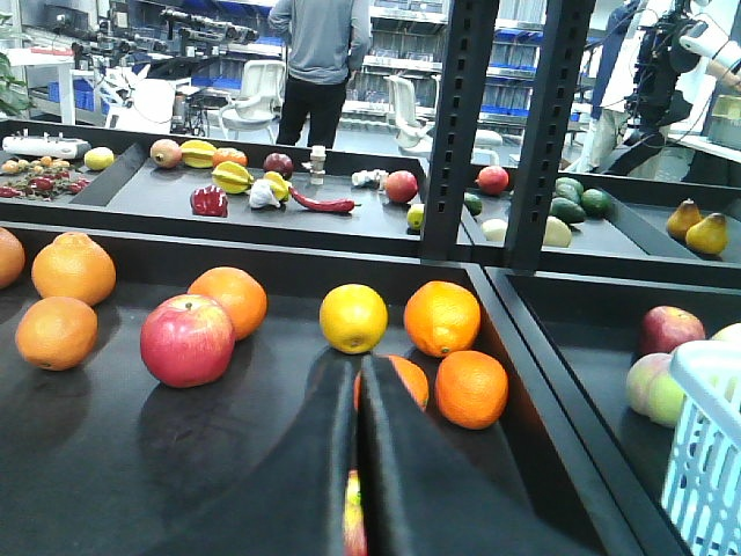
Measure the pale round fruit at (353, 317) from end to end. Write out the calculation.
True size ≈ 8.3 cm
Edge pixels: (353, 284), (353, 353)
Apparent size = 353 - 284 = 69 px
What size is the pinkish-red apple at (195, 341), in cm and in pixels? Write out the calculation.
True size ≈ 9.1 cm
Edge pixels: (140, 341), (234, 341)
Apparent size = 234 - 140 = 94 px
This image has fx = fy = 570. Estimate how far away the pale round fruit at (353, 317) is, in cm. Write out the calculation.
Depth = focal length · true size / apparent size = 570 · 8.3 / 69 = 68.6 cm
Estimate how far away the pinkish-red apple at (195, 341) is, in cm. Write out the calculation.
Depth = focal length · true size / apparent size = 570 · 9.1 / 94 = 55.2 cm
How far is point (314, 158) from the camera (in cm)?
146.1
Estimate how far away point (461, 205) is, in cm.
85.1
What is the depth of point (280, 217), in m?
1.206
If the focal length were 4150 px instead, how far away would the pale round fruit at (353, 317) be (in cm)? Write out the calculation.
Depth = focal length · true size / apparent size = 4150 · 8.3 / 69 = 499.2 cm
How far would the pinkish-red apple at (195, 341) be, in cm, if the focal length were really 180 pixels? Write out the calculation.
Depth = focal length · true size / apparent size = 180 · 9.1 / 94 = 17.4 cm
